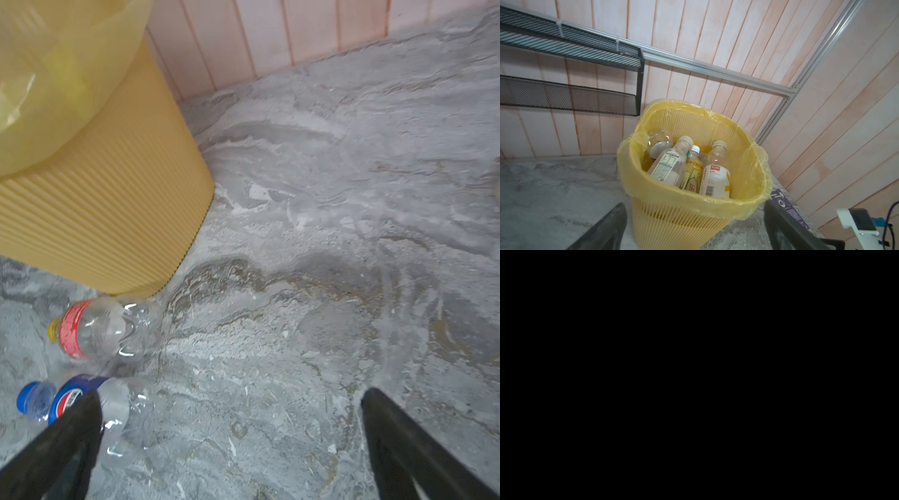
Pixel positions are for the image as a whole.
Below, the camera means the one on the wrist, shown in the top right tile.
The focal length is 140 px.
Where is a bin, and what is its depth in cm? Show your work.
Position in the image: (672, 221)
Edge pixels: (623, 187), (766, 153)
Size in the image = √((766 - 623)² + (187 - 153)²) = 147 px
Physical size ≈ 26.5 cm
Depth = focal length × physical size / size in the image = 140 × 26.5 / 147 = 25.2 cm
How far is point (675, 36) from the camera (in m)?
0.425
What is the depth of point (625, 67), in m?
0.285
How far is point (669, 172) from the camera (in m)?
0.249
